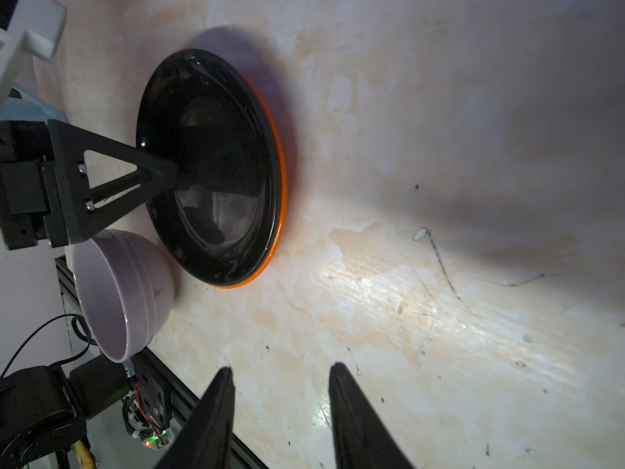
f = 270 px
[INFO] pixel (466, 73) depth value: 11.7 cm
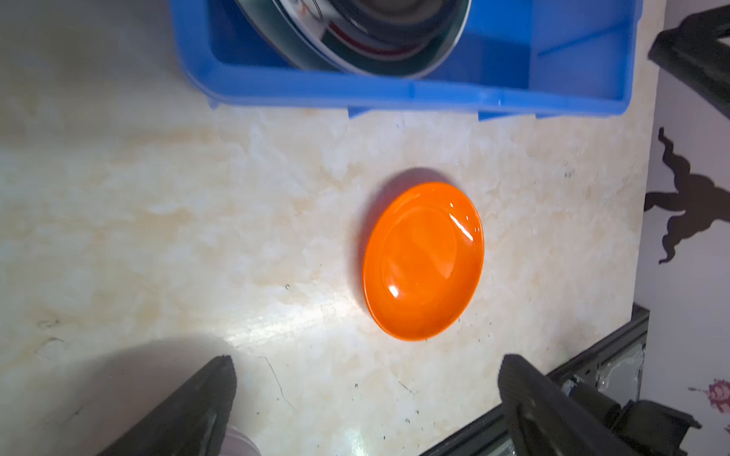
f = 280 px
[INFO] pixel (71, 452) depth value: 18.8 cm
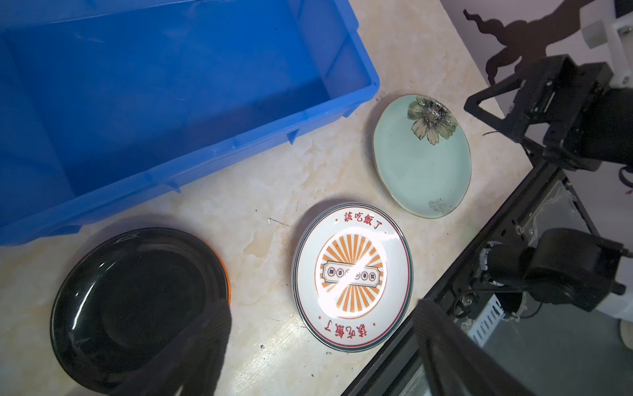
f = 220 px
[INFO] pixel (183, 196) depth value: 27.1 cm
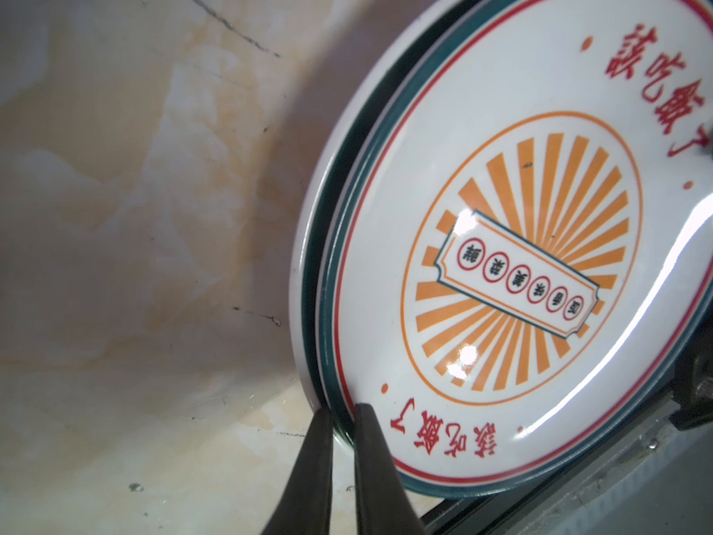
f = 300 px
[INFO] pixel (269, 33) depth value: 7.6 cm
